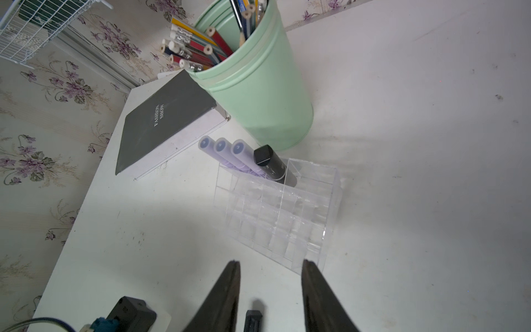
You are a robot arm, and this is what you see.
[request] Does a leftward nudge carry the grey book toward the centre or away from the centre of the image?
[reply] away from the centre
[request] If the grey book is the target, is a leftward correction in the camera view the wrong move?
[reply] no
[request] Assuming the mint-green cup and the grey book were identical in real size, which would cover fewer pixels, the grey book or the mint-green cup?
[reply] the grey book
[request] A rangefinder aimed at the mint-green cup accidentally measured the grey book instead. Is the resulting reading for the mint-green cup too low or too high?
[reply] too high
